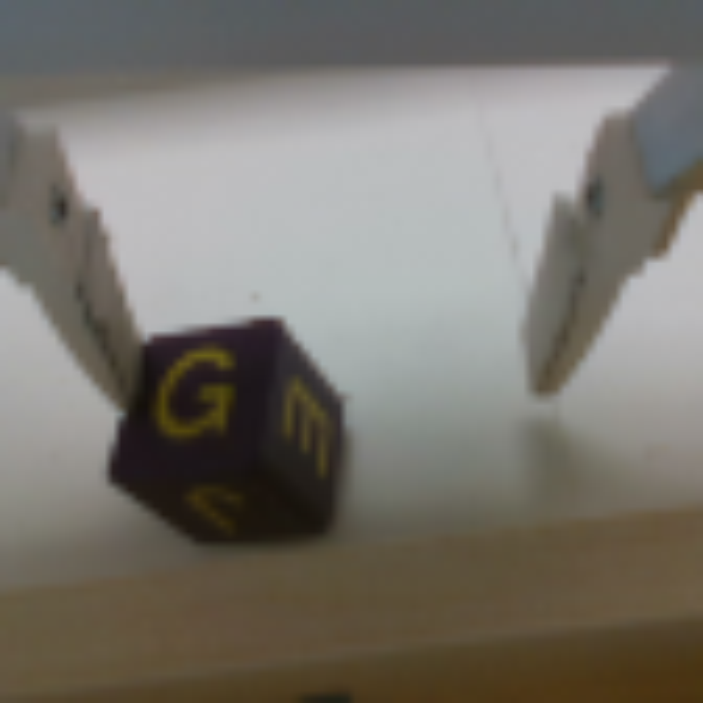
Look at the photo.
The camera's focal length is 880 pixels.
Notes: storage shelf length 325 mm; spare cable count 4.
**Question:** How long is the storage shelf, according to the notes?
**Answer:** 325 mm

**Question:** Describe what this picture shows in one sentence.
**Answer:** A dark purple cube with yellow letters sits on a pale surface next to the left finger of a gripper, with a light wooden edge in front.

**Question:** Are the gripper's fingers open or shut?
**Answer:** The gripper's fingers are wide open.

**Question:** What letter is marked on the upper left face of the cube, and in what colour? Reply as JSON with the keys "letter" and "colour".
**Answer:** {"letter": "G", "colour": "yellow"}

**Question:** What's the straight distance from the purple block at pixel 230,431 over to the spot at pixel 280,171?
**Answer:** 11.1 cm

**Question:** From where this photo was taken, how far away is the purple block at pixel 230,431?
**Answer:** 17.2 cm

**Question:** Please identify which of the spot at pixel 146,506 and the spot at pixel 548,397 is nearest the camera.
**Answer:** the spot at pixel 146,506

